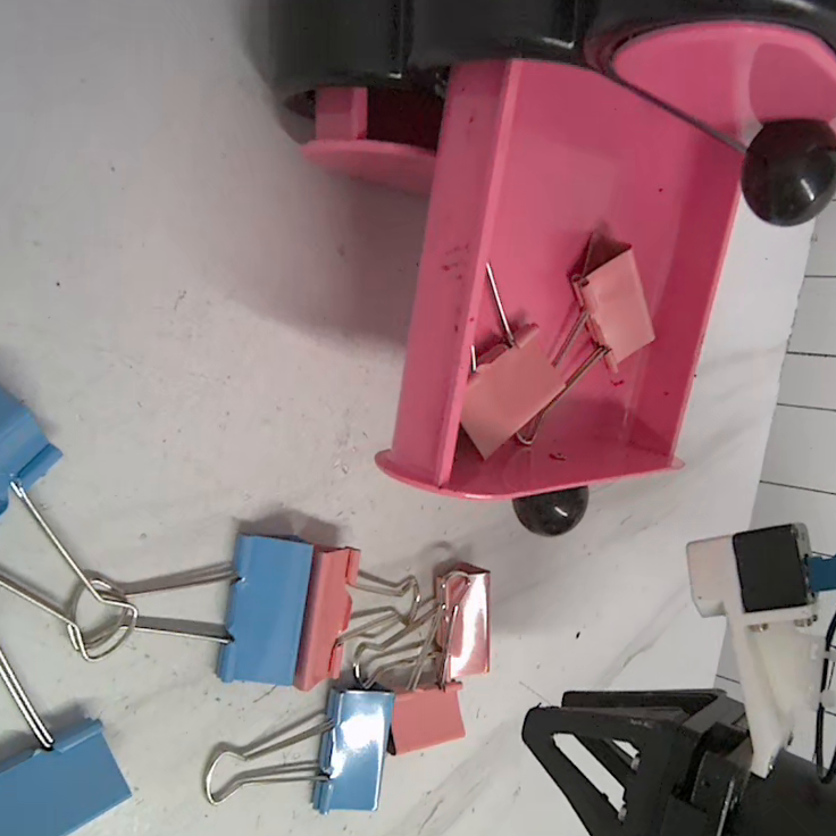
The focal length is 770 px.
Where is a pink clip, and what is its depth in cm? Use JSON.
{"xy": [328, 613], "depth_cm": 30.7}
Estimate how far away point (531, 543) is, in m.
0.454
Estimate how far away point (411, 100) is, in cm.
23.6
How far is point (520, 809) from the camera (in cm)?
49.8
